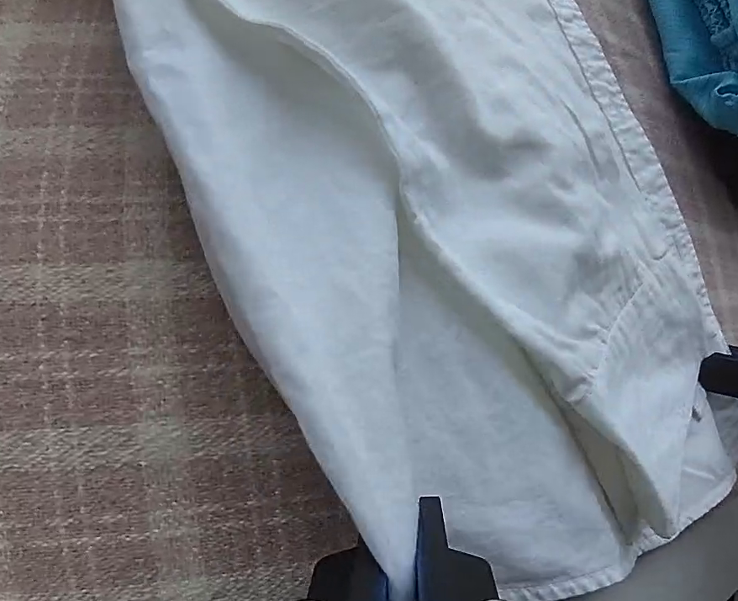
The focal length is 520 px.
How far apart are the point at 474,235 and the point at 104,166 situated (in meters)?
0.11

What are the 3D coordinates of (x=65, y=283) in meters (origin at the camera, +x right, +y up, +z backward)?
(-0.076, 0.007, -0.114)

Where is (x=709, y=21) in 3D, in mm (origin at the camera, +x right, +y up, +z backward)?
(214, 194, -248)

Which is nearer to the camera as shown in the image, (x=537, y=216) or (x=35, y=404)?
(x=35, y=404)

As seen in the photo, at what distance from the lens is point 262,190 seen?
122 millimetres

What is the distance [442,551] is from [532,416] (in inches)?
2.73

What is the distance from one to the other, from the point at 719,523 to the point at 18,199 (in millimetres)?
335

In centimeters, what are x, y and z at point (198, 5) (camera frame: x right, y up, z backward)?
(-5.1, 8.9, -13.1)

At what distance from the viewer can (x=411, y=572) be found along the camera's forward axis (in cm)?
9.4

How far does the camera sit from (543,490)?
14.5 cm

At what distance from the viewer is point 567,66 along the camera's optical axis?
0.21 m

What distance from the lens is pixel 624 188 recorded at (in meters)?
0.20

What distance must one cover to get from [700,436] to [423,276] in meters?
0.16

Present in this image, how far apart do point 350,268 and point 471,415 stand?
0.05 metres

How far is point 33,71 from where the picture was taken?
118 millimetres

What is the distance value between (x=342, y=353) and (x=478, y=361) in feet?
0.16

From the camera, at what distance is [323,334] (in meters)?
0.11

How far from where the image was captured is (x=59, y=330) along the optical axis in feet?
0.36

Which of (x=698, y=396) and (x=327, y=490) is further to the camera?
(x=698, y=396)

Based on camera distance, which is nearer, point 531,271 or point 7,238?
point 7,238

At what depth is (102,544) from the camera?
10.3cm
